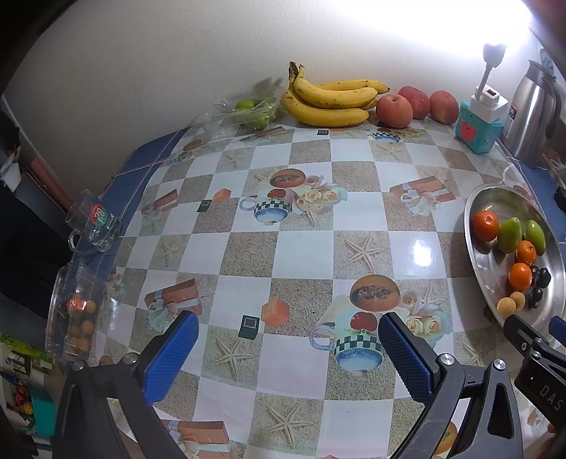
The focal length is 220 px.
nearer item, pixel column 217, row 177 vs pixel column 364, row 228 - pixel column 364, row 228
pixel column 335, row 357 depth estimate - 17.9 cm
pixel column 252, row 340 z distance from camera - 20.3 cm
pixel column 386, row 132 z distance from camera - 31.8 cm
straight-line distance pixel column 413, row 184 to pixel column 283, row 303 - 23.3 cm
lens-to-pixel column 413, row 184 distance - 25.4 cm
